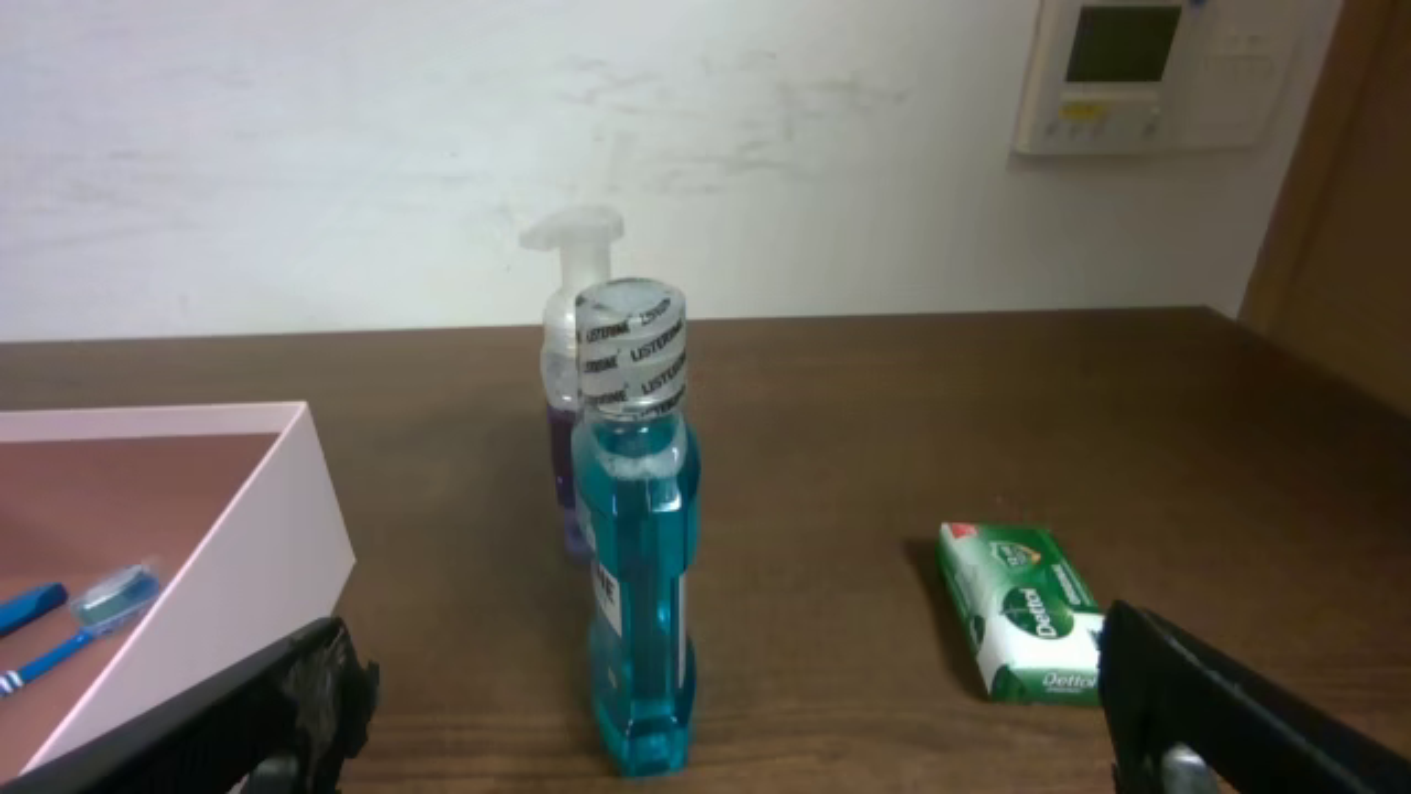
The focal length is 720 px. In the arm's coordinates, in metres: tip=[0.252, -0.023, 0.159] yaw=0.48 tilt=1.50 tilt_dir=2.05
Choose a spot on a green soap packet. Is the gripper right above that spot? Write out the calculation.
Green soap packet: pixel (1030, 616)
Spot straight below the gripper: below the picture
Offset right in the picture ≈ 0.135 m
Offset up in the picture ≈ 0.145 m
Picture right, in the arm's axes = (cos(yaw), sin(yaw)) = (cos(0.48), sin(0.48)) = (0.887, 0.462)
Picture up, in the arm's axes = (-sin(yaw), cos(yaw)) = (-0.462, 0.887)
Move = offset right × picture right + offset up × picture up = 0.135 × (0.887, 0.462) + 0.145 × (-0.462, 0.887) = (0.053, 0.191) m
New position = tip + move = (0.252, -0.023) + (0.053, 0.191) = (0.305, 0.168) m
Distance to move = √(0.053² + 0.191²) = 0.198 m
Lined up (within 0.02 m)? 0.198 ≥ 0.02, so no
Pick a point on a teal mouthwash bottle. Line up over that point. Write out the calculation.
Teal mouthwash bottle: pixel (633, 440)
Spot straight below the gripper: below the picture
Offset right in the picture ≈ -0.019 m
Offset up in the picture ≈ 0.107 m
Picture right, in the arm's axes = (cos(yaw), sin(yaw)) = (cos(0.48), sin(0.48)) = (0.887, 0.462)
Picture up, in the arm's axes = (-sin(yaw), cos(yaw)) = (-0.462, 0.887)
Move = offset right × picture right + offset up × picture up = -0.019 × (0.887, 0.462) + 0.107 × (-0.462, 0.887) = (-0.066, 0.086) m
New position = tip + move = (0.252, -0.023) + (-0.066, 0.086) = (0.186, 0.063) m
Distance to move = √((-0.066)² + 0.086²) = 0.108 m
Lined up before the move (within 0.02 m)? 0.108 ≥ 0.02, so no
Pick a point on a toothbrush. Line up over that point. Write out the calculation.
Toothbrush: pixel (115, 603)
Spot straight below the gripper: below the picture
Offset right in the picture ≈ -0.259 m
Offset up in the picture ≈ 0.165 m
Picture right, in the arm's axes = (cos(yaw), sin(yaw)) = (cos(0.48), sin(0.48)) = (0.887, 0.462)
Picture up, in the arm's axes = (-sin(yaw), cos(yaw)) = (-0.462, 0.887)
Move = offset right × picture right + offset up × picture up = -0.259 × (0.887, 0.462) + 0.165 × (-0.462, 0.887) = (-0.306, 0.027) m
New position = tip + move = (0.252, -0.023) + (-0.306, 0.027) = (-0.054, 0.004) m
Distance to move = √((-0.306)² + 0.027²) = 0.307 m
Lined up before the move (within 0.02 m)? 0.307 ≥ 0.02, so no
